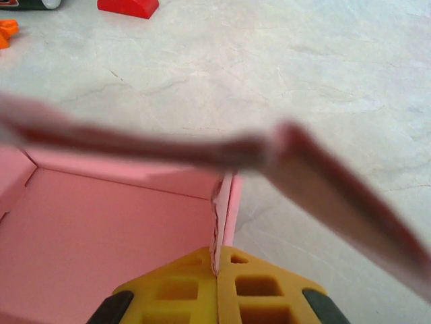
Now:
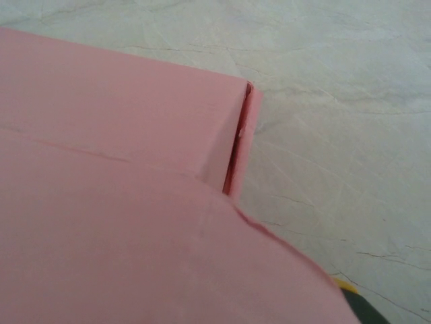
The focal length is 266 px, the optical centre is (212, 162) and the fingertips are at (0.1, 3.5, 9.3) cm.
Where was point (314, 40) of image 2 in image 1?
[301, 116]
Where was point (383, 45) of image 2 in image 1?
[367, 117]
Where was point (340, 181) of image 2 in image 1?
[331, 270]
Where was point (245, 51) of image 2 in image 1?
[235, 132]
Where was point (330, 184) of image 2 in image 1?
[321, 273]
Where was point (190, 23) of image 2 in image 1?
[183, 105]
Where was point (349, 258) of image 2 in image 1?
out of view
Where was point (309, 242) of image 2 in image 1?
out of view
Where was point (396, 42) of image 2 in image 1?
[380, 113]
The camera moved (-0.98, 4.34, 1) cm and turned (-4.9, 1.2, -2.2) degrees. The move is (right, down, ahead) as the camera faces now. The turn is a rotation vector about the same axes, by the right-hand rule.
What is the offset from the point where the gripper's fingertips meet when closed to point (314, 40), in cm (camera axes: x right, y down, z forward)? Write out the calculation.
Match in image 1: (301, 116)
Lens distortion: small
With the camera's turn undone = (301, 116) rotated by (4.9, -1.2, 2.2) degrees = (299, 96)
Parallax in y = 96 − 40 = 56 px
Pixels from centre = 96 − 162 = -66 px
Depth = (focal length × move down − pixels from centre × move ahead) / parallax = (266 × 4.34 − (-66) × 1) / 56 = (1154.44 − (-66)) / 56 = 1220.44 / 56 = 21.8 cm
Right of the camera ≈ 8.5 cm
Down from the camera ≈ -10.1 cm
From the fingertips = (right, down, depth) − fingertips = (8.5, -10.1, 21.8) − (0.1, 3.5, 9.3) = (8.4, -13.6, 12.5) cm
Between the fingers? no
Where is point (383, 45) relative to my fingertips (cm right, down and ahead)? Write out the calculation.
Match in image 1: (367, 117)
Lens distortion: small
With the camera's turn undone = (367, 117) rotated by (4.9, -1.2, 2.2) degrees = (364, 100)
Parallax in y = 100 − 45 = 55 px
Pixels from centre = 100 − 162 = -62 px
Depth = (focal length × move down − pixels from centre × move ahead) / parallax = (266 × 4.34 − (-62) × 1) / 55 = (1154.44 − (-62)) / 55 = 1216.44 / 55 = 22.1 cm
Right of the camera ≈ 14.5 cm
Down from the camera ≈ -9.8 cm
From the fingertips = (right, down, depth) − fingertips = (14.5, -9.8, 22.1) − (0.1, 3.5, 9.3) = (14.4, -13.3, 12.8) cm
Between the fingers? no
